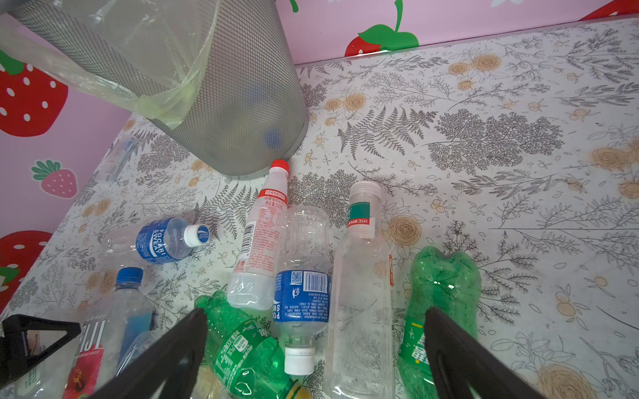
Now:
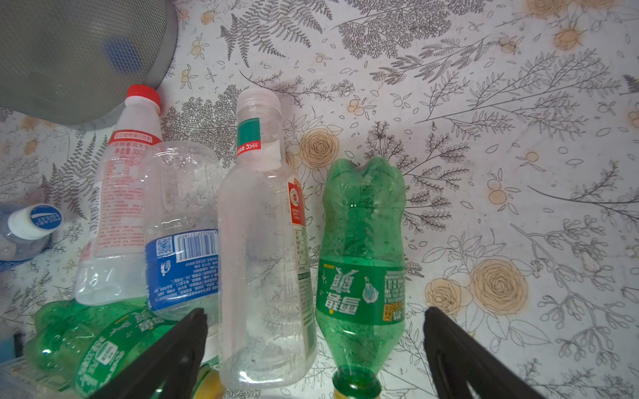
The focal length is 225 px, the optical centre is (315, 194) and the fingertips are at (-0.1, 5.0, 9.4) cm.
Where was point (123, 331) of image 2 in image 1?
[250, 331]
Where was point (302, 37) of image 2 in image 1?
[398, 147]
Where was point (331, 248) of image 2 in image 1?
[418, 312]
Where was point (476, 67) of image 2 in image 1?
[545, 196]
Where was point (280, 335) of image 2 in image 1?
[373, 369]
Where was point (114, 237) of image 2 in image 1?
[259, 261]
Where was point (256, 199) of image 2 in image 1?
[364, 262]
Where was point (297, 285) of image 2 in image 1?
[389, 334]
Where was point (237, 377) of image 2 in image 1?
[334, 390]
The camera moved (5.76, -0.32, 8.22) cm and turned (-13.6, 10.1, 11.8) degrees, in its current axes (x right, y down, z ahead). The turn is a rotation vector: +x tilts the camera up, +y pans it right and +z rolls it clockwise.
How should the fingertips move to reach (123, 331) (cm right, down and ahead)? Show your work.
Match in image 1: (250, 331)
Lens distortion: small
With the camera's turn undone = (250, 331) rotated by (13.6, -10.1, -11.8) degrees = (238, 285)
Shift in x = 238 - 123 = 115 px
Pixels from centre = 238 - 315 = -77 px
Depth = (focal length * move right - pixels from centre * move ahead) / shift = (225 * 5.76 - (-77) * 8.22) / 115 = (1296 - (-632.94)) / 115 = 1928.94 / 115 = 16.8 cm
Right of the camera ≈ -14.5 cm
Down from the camera ≈ 9.7 cm
From the fingertips = (right, down, depth) - fingertips = (-14.5, 9.7, 16.8) - (-0.1, 5.0, 9.4) = (-14.4, 4.7, 7.4) cm
Between the fingers? no
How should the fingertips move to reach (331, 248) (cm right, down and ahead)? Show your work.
Match in image 1: (418, 312)
Lens distortion: small
With the camera's turn undone = (418, 312) rotated by (13.6, -10.1, -11.8) degrees = (381, 230)
Shift in x = 381 - 331 = 50 px
Pixels from centre = 381 - 315 = 66 px
Depth = (focal length * move right - pixels from centre * move ahead) / shift = (225 * 5.76 - 66 * 8.22) / 50 = (1296 - 542.52) / 50 = 753.48 / 50 = 15.1 cm
Right of the camera ≈ 1.1 cm
Down from the camera ≈ 3.4 cm
From the fingertips = (right, down, depth) - fingertips = (1.1, 3.4, 15.1) - (-0.1, 5.0, 9.4) = (1.2, -1.6, 5.7) cm
Between the fingers? no
